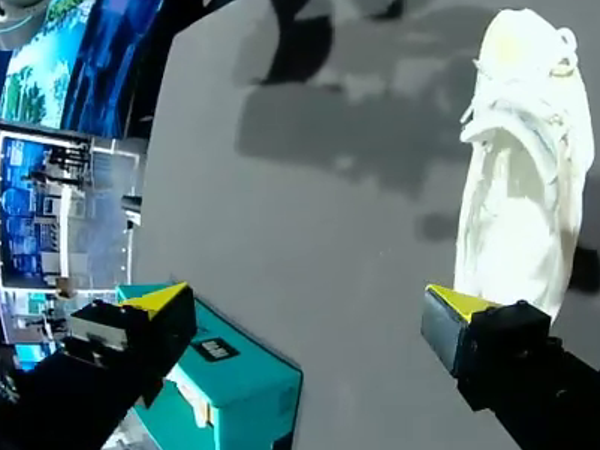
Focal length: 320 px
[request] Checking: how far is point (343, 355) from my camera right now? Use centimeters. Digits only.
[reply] 36.1
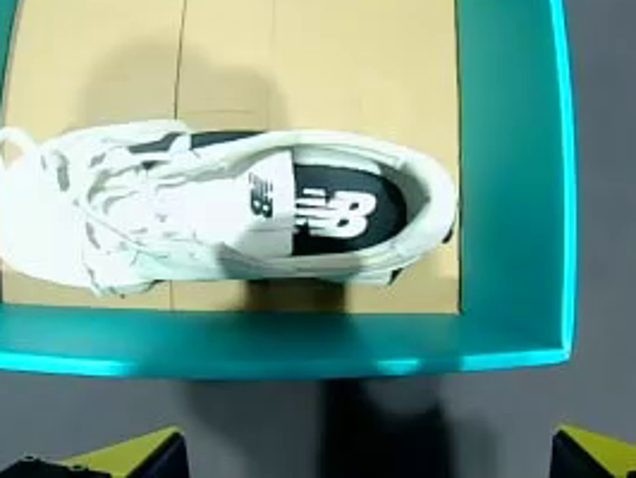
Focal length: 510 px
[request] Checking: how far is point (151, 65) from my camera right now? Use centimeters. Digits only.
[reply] 33.9
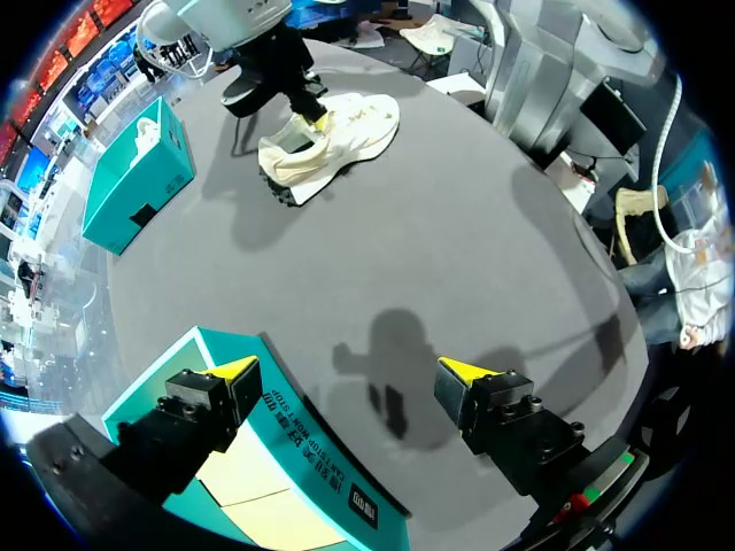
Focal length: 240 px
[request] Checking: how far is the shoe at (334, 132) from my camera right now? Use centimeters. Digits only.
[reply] 31.2
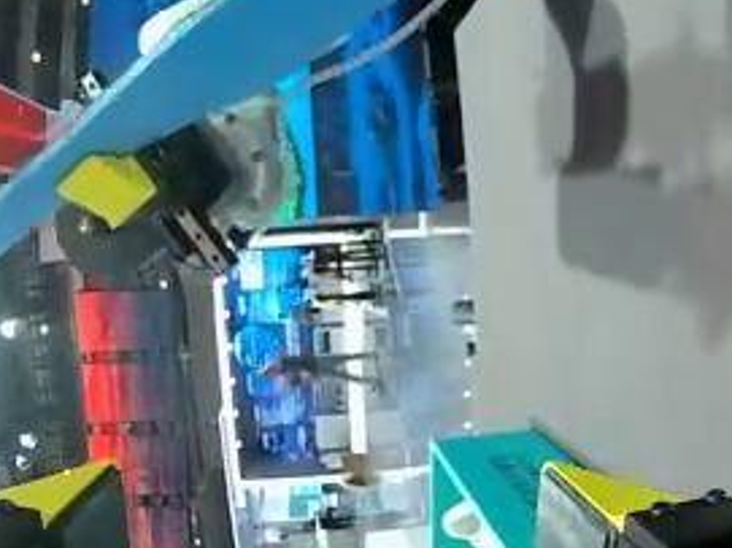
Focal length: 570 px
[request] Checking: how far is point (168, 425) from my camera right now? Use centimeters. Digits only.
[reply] 687.0
